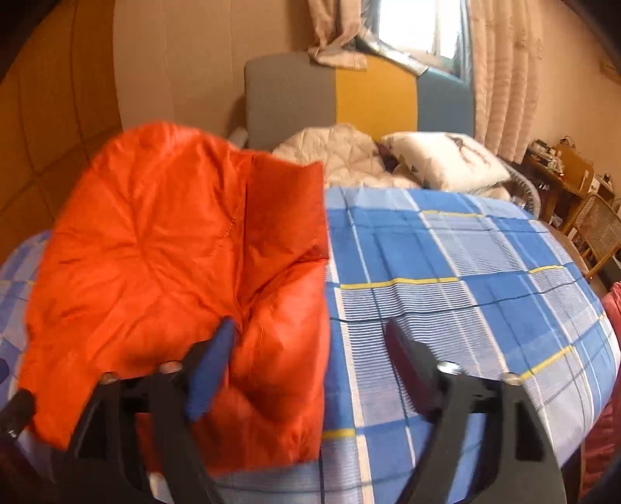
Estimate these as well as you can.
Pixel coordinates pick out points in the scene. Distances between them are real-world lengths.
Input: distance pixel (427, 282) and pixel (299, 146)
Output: about 63.5 cm
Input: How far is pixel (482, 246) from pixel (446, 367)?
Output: about 34.2 cm
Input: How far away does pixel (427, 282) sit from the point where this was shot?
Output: about 26.4 cm
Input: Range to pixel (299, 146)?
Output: about 72.5 cm
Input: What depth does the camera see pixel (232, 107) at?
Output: about 104.6 cm
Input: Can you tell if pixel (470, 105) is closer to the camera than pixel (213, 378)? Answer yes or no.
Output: no
